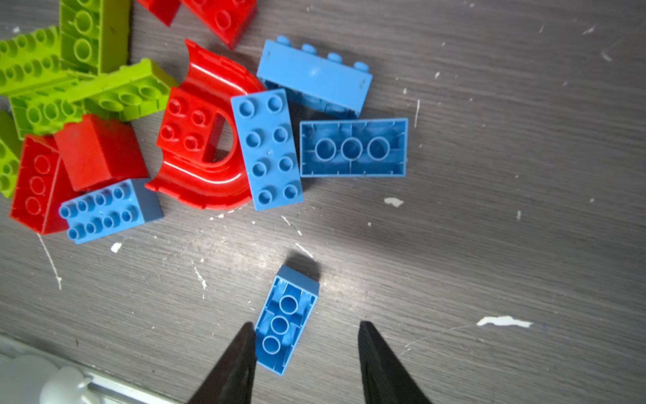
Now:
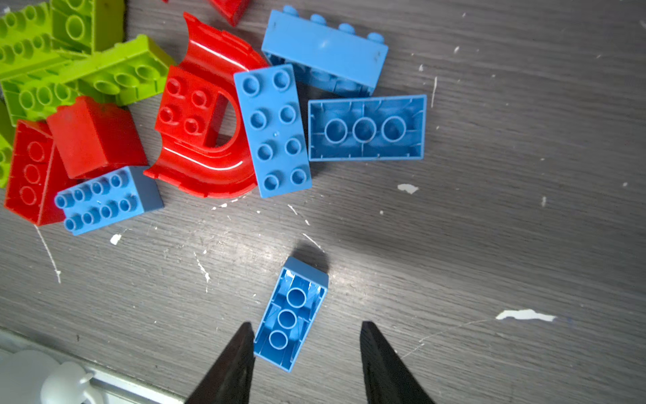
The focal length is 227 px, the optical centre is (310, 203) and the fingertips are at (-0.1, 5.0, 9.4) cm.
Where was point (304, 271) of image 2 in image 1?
[296, 280]
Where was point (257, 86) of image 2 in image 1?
[253, 109]
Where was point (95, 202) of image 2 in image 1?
[97, 213]
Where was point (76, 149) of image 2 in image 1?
[81, 163]
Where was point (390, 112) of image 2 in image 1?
[375, 132]
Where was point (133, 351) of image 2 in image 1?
[130, 356]
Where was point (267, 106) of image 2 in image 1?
[261, 127]
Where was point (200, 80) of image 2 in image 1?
[199, 101]
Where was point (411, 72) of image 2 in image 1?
[395, 95]
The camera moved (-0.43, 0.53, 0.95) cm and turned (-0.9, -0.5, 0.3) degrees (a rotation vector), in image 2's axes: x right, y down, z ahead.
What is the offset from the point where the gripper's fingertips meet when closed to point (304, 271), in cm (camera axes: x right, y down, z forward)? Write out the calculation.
In image 1: (296, 280)
Lens distortion: small
Without the rotation = (296, 280) rotated by (0.9, 0.5, -0.3) degrees = (298, 276)
Parallax in x = 298 − 304 = -6 px, too small to triangulate
Depth ≈ 14.6 cm
Right of the camera ≈ -0.3 cm
Down from the camera ≈ 4.1 cm
From the fingertips = (right, down, depth) − fingertips = (-0.3, 4.1, 14.6) − (-0.1, 5.0, 9.4) = (-0.2, -0.9, 5.2) cm
Would the fingertips close on that exact spot? no
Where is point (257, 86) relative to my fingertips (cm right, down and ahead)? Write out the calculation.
In image 1: (253, 109)
Lens distortion: small
Without the rotation = (253, 109) rotated by (0.9, 0.5, -0.3) degrees = (254, 105)
Parallax in y = 105 − 86 = 19 px
Pixels from centre = 105 − 203 = -98 px
Depth = (focal length × move down − pixels from centre × move ahead) ÷ parallax = (227 × 0.53 − (-98) × 0.95) ÷ 19 = (120.31 − (-93.1)) ÷ 19 = 213.41 ÷ 19 = 11.2 cm
Right of the camera ≈ -2.6 cm
Down from the camera ≈ -5.4 cm
From the fingertips = (right, down, depth) − fingertips = (-2.6, -5.4, 11.2) − (-0.1, 5.0, 9.4) = (-2.5, -10.4, 1.8) cm
Would the fingertips close on that exact spot? no
